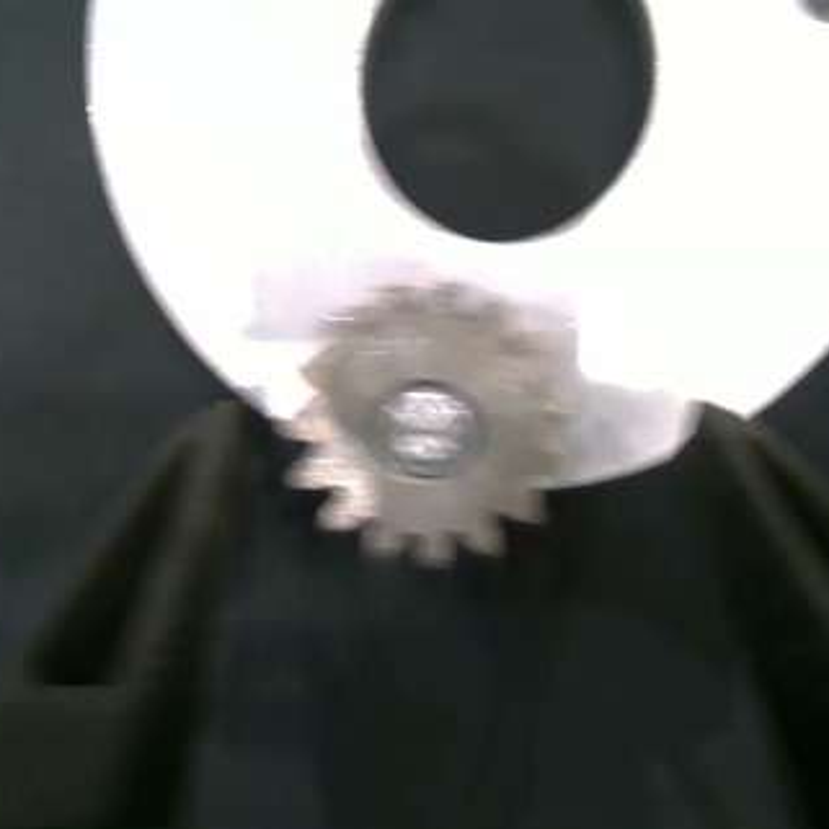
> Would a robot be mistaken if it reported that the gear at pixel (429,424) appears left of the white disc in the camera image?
no
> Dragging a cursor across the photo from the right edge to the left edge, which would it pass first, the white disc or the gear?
the white disc
